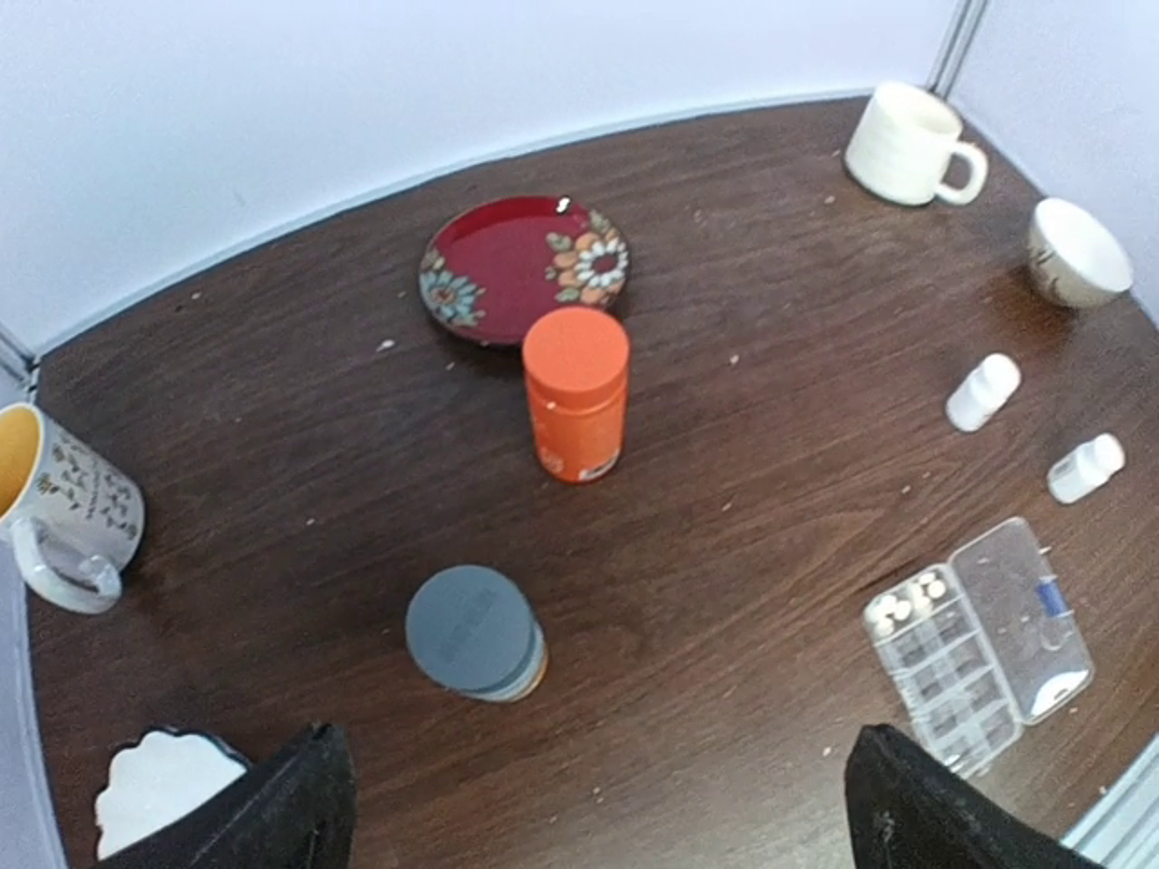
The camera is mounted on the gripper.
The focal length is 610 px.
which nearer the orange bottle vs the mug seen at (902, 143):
the orange bottle
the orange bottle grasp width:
2 inches
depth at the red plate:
18 inches
